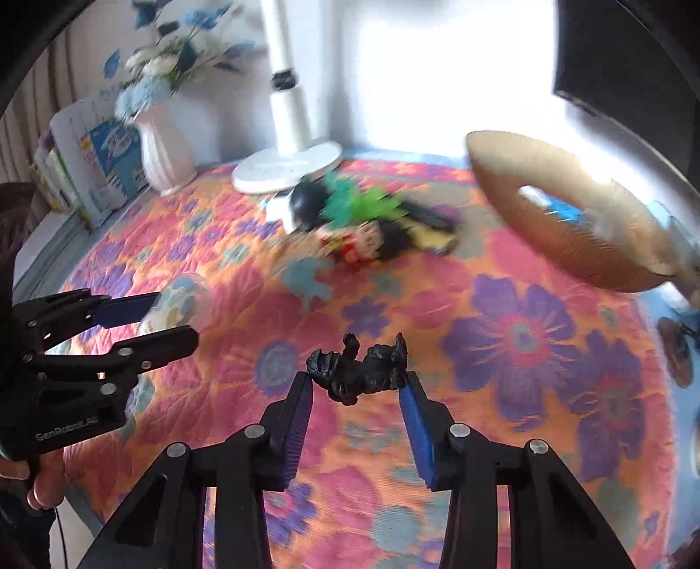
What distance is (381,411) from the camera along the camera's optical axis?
5.35 inches

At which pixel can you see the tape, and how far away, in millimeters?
[179,306], 137 millimeters

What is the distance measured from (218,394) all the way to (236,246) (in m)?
0.144

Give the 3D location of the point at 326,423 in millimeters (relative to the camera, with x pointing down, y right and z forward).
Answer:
(60, -14, 133)

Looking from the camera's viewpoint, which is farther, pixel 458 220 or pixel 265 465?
pixel 458 220

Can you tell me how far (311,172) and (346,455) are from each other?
0.294 metres

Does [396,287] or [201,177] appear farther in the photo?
[201,177]

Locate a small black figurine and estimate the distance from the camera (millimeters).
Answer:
[358, 372], 117 millimeters

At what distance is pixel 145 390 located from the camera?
144 mm

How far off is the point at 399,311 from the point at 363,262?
0.165ft

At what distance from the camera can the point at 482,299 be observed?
0.176 meters

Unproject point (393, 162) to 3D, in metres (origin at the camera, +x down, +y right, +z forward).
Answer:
(-0.195, 0.053, 0.317)

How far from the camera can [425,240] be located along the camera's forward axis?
20.4 centimetres

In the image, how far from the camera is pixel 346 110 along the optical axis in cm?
34.8

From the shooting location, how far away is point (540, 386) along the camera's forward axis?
0.132 metres

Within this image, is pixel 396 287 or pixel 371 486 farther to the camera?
pixel 396 287

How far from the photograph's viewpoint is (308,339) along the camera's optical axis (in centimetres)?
16.6

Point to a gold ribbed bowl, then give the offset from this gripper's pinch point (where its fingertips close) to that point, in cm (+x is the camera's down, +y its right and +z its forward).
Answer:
[560, 227], offset (-9.0, 13.3, 0.1)

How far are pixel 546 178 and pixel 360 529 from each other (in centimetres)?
42.8

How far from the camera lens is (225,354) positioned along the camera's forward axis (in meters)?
0.162
